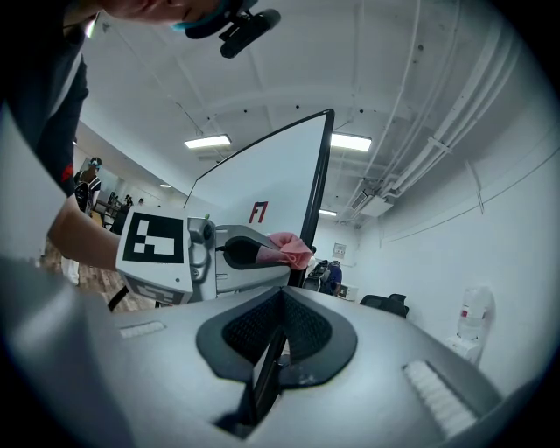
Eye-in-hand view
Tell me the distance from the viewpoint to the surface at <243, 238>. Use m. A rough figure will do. Depth: 0.18 m.
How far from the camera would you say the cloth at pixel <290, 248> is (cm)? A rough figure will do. I'd estimate 18 cm.
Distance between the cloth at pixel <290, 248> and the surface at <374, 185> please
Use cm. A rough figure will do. Estimated: 393 cm.
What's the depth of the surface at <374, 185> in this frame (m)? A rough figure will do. Around 3.04 m.
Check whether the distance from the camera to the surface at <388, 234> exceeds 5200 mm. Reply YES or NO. NO
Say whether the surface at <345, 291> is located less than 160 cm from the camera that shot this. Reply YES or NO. NO
